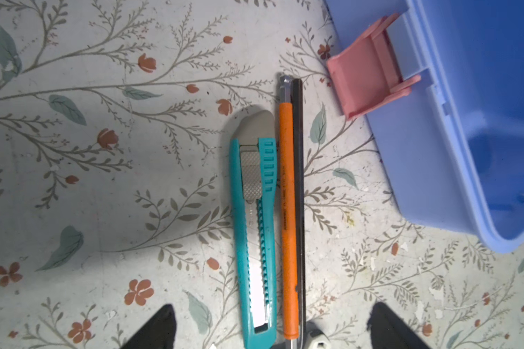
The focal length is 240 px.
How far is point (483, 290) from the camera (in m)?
0.24
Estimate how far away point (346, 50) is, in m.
0.18
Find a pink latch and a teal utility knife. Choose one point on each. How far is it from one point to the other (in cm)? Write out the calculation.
Pink latch: pixel (364, 71), depth ~ 17.2 cm
Teal utility knife: pixel (252, 142), depth ~ 16.2 cm
Offset across the image ~ 9.5 cm
Depth offset = 17.2 - 16.2 = 1.0 cm
Distance = sqrt(offset across the image**2 + depth offset**2) = sqrt(9.5**2 + 1.0**2) = 9.6 cm
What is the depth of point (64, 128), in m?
0.14
